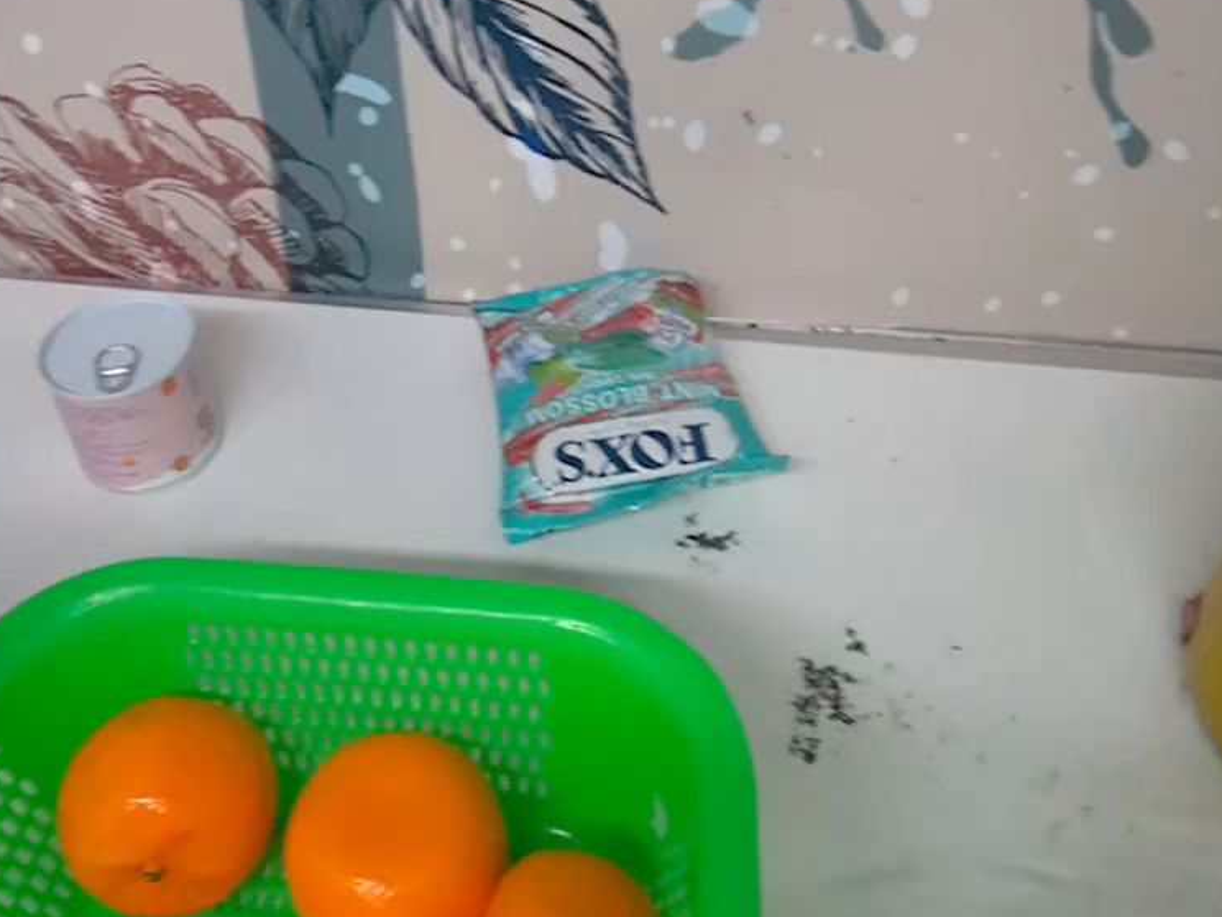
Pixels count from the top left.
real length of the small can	9.3 cm
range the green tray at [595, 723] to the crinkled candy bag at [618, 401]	19.2 cm
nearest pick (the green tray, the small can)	The green tray
